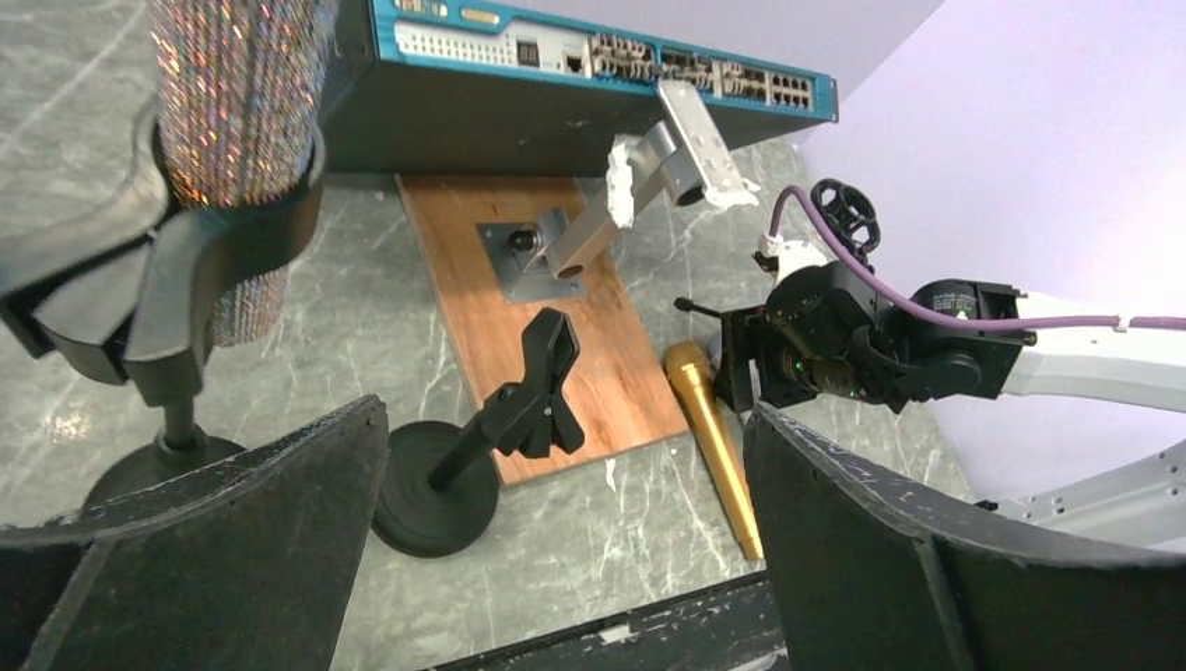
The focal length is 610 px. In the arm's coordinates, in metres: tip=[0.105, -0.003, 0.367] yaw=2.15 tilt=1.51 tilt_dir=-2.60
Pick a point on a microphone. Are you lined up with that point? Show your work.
Microphone: at (241, 49)
Spot straight below the gripper: (323, 627)
Gap right in the picture ≈ -0.093 m
Gap up in the picture ≈ 0.056 m
Picture right, in the arm's axes = (cos(yaw), sin(yaw)) = (cos(2.15), sin(2.15)) = (-0.547, 0.837)
Picture up, in the arm's axes = (-sin(yaw), cos(yaw)) = (-0.837, -0.547)
Move = gap right × picture right + gap up × picture up = -0.093 × (-0.547, 0.837) + 0.056 × (-0.837, -0.547) = (0.004, -0.108) m
Goal = tip + move = (0.105, -0.003) + (0.004, -0.108) = (0.109, -0.111) m
Length of the move = √(0.004² + (-0.108)²) = 0.108 m
Lined up (within 0.02 m)? 0.108 ≥ 0.02, so no
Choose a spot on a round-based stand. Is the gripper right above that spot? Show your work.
Round-based stand: at (430, 520)
Spot straight below the gripper: (323, 627)
Gap right in the picture ≈ 0.055 m
Gap up in the picture ≈ 0.077 m
Picture right, in the arm's axes = (cos(yaw), sin(yaw)) = (cos(2.15), sin(2.15)) = (-0.547, 0.837)
Picture up, in the arm's axes = (-sin(yaw), cos(yaw)) = (-0.837, -0.547)
Move = gap right × picture right + gap up × picture up = 0.055 × (-0.547, 0.837) + 0.077 × (-0.837, -0.547) = (-0.095, 0.004) m
Goal = tip + move = (0.105, -0.003) + (-0.095, 0.004) = (0.010, 0.001) m
Length of the move = √((-0.095)² + 0.004²) = 0.095 m
Lined up (within 0.02 m)? 0.095 ≥ 0.02, so no
